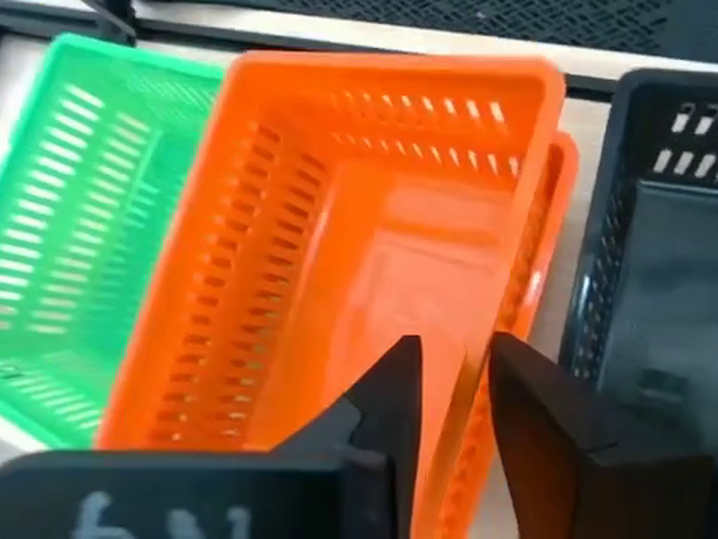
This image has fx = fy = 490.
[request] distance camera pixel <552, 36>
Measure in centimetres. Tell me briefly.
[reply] About 54.4 centimeters.
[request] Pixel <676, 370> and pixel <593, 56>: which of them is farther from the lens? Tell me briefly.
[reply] My answer is pixel <593, 56>.
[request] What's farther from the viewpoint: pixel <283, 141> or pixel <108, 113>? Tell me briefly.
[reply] It would be pixel <108, 113>.
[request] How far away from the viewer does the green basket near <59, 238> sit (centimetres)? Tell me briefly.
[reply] Looks like 25.0 centimeters.
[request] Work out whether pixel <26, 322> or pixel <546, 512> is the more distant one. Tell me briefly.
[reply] Pixel <26, 322> is farther.
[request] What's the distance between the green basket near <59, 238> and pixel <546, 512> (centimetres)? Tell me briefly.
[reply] Just about 25.5 centimeters.
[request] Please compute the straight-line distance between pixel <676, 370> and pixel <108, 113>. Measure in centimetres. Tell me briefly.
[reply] I'd say 27.8 centimeters.
